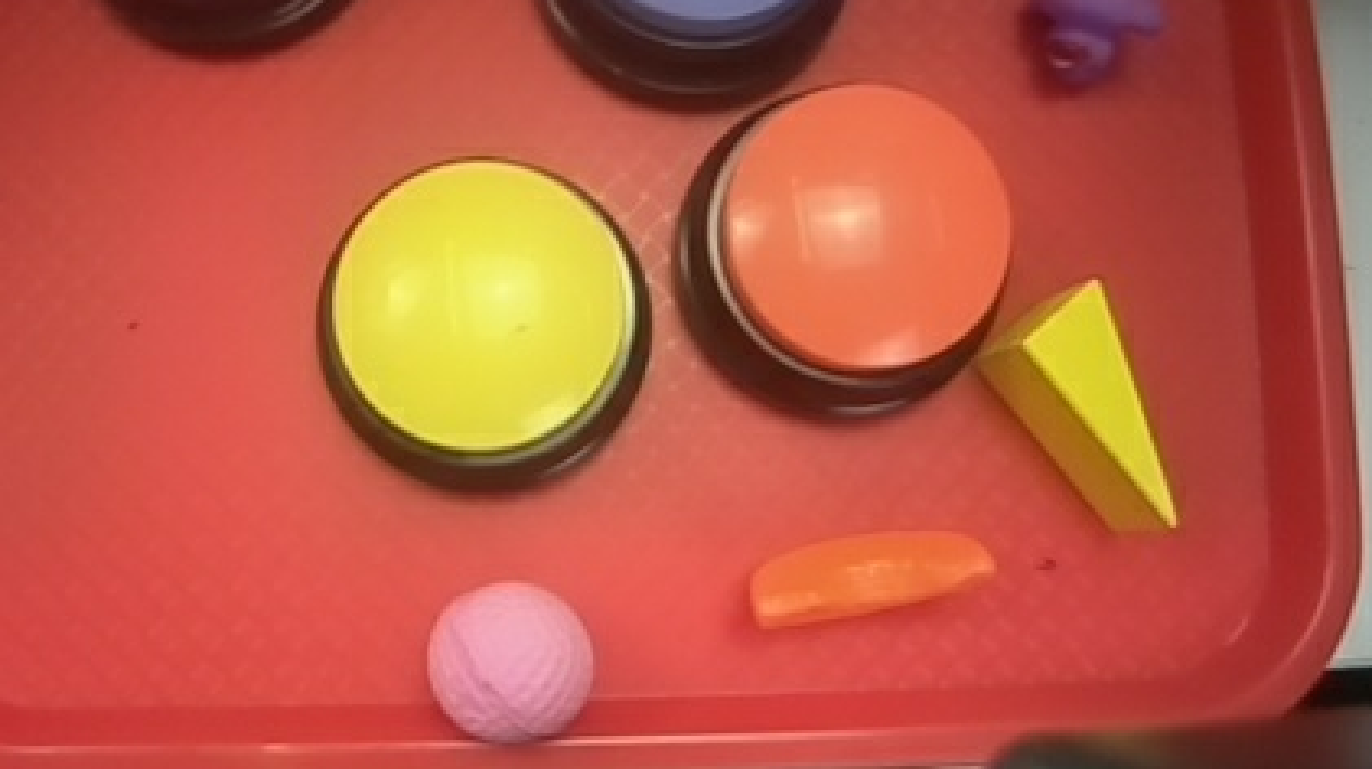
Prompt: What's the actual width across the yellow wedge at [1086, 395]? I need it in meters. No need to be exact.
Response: 0.03 m

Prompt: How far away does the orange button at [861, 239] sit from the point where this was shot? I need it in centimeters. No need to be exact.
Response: 26 cm

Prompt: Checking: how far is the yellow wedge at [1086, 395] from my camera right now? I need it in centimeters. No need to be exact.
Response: 26 cm

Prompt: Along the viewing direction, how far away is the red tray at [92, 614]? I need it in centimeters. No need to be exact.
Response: 29 cm

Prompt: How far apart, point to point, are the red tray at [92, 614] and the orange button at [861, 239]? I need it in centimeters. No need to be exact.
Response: 22 cm

